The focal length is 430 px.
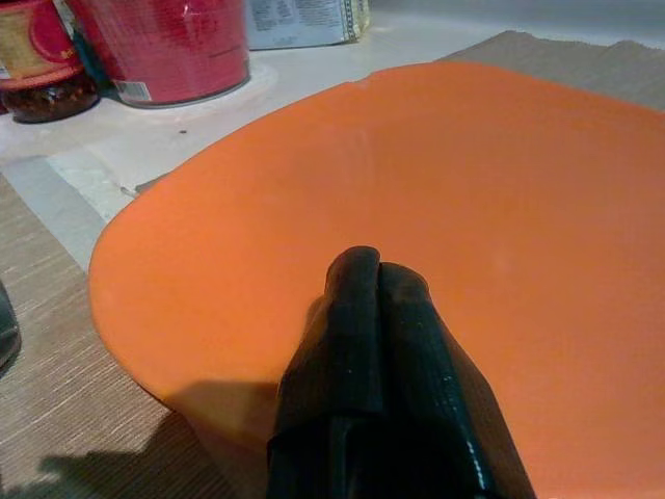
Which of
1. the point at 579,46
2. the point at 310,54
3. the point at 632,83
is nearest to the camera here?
the point at 632,83

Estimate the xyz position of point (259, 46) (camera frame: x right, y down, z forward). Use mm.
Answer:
(-78, -193, 402)

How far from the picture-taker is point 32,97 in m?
0.288

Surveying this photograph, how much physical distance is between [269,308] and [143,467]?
5.0 cm

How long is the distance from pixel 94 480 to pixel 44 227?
0.436 feet

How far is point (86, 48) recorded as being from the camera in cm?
30.6

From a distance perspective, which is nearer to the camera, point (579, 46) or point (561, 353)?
point (561, 353)

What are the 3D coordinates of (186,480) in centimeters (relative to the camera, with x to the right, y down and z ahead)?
(-3.6, 5.5, 9.6)

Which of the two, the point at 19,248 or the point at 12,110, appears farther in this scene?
the point at 12,110

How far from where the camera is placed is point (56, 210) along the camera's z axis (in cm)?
19.7

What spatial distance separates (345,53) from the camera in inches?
14.55

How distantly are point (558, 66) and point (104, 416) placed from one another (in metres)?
0.333

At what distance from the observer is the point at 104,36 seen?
271 mm

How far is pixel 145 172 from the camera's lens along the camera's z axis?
22.3cm

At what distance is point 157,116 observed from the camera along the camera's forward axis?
11.41 inches

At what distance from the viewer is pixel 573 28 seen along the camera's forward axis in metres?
0.336

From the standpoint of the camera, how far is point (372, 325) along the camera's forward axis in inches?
2.68

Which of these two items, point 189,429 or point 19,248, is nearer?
point 189,429

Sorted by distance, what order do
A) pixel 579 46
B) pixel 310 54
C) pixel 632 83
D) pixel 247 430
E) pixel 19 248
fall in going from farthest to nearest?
pixel 310 54 > pixel 579 46 > pixel 632 83 > pixel 19 248 > pixel 247 430

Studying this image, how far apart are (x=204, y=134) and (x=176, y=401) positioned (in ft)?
0.630

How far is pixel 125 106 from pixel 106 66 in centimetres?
3.1

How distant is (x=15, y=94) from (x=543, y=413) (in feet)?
1.189

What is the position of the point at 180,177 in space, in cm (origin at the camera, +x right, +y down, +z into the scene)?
(-7.3, -3.1, 19.1)
